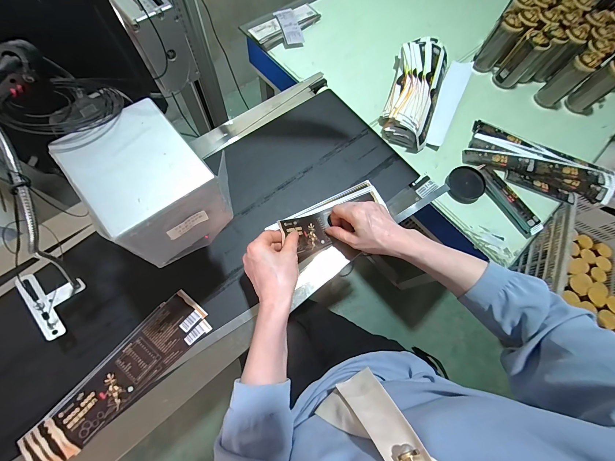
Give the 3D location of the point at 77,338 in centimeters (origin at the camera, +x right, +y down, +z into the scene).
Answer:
(-35.7, 16.7, 40.9)

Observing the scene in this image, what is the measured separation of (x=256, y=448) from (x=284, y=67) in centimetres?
83.4

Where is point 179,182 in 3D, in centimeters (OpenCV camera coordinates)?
(-11.2, -4.2, 23.0)

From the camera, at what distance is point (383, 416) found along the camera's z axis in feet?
0.998

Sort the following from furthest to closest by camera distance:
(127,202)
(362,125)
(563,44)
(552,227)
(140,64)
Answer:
1. (552,227)
2. (563,44)
3. (362,125)
4. (140,64)
5. (127,202)

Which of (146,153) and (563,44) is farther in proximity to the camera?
(563,44)

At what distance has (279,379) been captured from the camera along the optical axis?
33.4 centimetres

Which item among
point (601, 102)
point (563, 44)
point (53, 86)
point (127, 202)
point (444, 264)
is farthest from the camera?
point (601, 102)

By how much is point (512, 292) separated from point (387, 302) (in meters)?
0.829

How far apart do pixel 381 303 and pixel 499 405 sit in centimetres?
91.2

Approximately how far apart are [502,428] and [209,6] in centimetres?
151.9

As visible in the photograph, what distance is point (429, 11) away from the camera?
2.827ft

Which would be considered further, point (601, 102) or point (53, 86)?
point (601, 102)

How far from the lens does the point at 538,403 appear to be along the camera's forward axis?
0.980 feet

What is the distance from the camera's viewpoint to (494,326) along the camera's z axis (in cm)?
39.6

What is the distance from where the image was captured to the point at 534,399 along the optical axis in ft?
1.000

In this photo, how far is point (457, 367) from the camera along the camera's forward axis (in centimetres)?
105.0

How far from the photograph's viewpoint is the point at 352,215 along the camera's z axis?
1.444 feet

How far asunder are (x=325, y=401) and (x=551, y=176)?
78.3 centimetres

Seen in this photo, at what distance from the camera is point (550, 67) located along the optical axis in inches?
30.64

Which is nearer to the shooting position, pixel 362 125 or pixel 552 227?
pixel 362 125

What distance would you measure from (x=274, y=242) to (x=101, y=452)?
51.6cm

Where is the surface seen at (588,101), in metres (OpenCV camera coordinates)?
(0.854, -0.392, 0.802)
